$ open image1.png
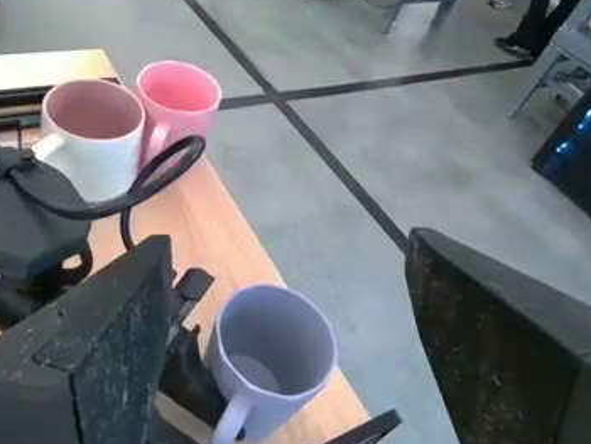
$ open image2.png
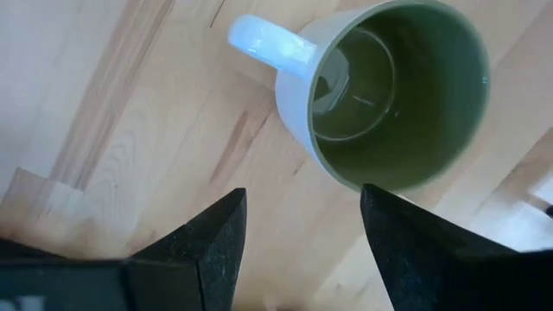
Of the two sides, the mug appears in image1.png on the left.
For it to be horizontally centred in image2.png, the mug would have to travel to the left.
